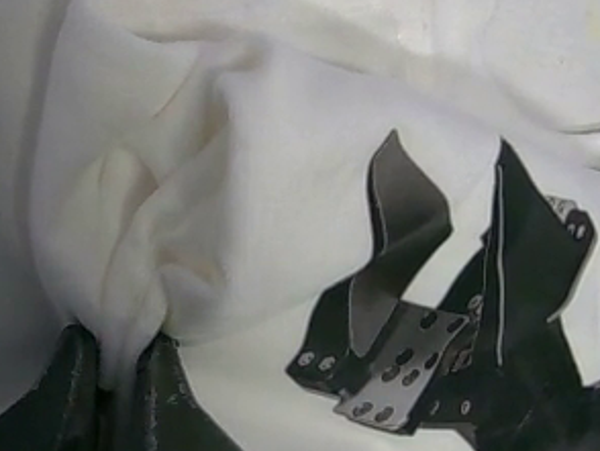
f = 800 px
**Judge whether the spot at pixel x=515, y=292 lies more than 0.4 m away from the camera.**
no

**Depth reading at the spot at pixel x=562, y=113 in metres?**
Roughly 0.243 m from the viewpoint.

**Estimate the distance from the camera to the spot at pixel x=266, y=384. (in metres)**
Maybe 0.158 m.

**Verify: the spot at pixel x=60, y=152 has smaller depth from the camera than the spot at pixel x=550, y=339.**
yes

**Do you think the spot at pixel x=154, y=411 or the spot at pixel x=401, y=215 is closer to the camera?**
the spot at pixel x=154, y=411

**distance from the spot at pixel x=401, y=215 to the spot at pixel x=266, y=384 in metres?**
Just about 0.042 m.

